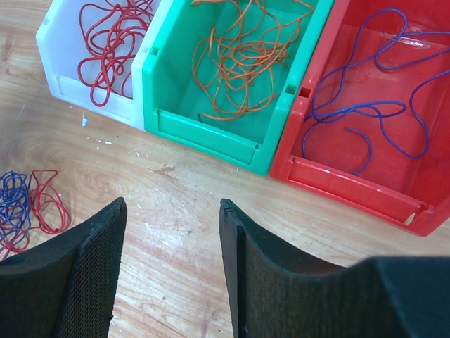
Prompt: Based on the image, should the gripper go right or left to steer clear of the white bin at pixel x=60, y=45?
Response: right

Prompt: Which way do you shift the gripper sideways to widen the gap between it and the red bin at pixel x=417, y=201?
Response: left

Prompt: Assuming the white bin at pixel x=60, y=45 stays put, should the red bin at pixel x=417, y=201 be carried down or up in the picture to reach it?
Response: up

